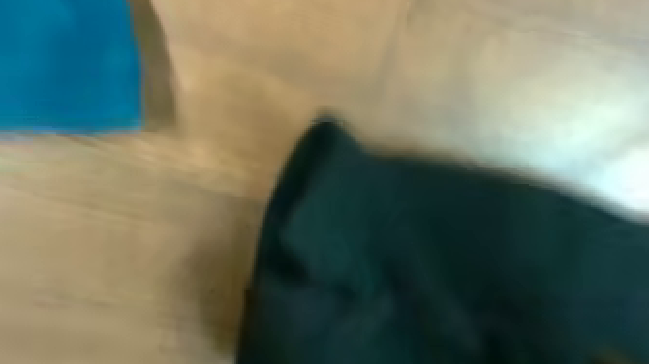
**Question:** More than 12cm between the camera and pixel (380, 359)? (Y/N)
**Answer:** Y

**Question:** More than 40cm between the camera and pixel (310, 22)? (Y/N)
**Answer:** N

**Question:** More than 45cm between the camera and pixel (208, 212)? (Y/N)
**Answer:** N

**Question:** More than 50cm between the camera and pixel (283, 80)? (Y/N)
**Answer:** N

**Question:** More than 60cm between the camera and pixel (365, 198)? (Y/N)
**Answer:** N

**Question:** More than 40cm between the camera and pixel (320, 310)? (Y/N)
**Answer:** N

